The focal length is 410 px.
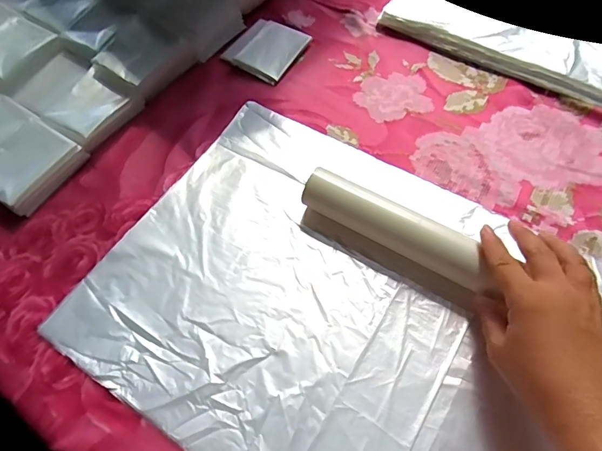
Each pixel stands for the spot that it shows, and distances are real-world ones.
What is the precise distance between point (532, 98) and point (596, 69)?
0.244ft

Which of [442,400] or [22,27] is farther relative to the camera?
[22,27]

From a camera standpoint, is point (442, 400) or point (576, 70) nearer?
point (442, 400)

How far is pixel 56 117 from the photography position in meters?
0.428

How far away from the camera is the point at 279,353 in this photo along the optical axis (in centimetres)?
33.4

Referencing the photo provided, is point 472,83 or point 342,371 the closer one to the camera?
point 342,371

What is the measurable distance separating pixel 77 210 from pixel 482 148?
1.350 ft

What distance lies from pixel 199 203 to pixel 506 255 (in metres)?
0.273

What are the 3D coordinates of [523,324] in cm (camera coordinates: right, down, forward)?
(14.4, 6.4, 26.8)

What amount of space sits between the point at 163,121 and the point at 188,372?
272 millimetres

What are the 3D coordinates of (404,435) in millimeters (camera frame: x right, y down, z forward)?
(75, 152, 300)

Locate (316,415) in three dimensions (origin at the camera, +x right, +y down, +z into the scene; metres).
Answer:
(0.012, 0.141, 0.309)

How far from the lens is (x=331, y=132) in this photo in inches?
17.52

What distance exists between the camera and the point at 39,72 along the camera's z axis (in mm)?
455

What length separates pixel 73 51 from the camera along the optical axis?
0.466 m

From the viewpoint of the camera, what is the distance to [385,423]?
305 mm

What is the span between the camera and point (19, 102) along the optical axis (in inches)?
17.20

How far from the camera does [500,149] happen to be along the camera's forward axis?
42.5 centimetres

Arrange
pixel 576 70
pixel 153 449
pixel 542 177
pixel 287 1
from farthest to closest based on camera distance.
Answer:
pixel 287 1
pixel 576 70
pixel 542 177
pixel 153 449

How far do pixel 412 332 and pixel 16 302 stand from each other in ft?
1.117

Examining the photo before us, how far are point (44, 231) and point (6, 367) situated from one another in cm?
12.3

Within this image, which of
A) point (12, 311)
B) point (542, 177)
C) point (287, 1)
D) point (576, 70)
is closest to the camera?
point (12, 311)

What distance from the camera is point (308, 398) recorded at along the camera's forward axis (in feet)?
1.032
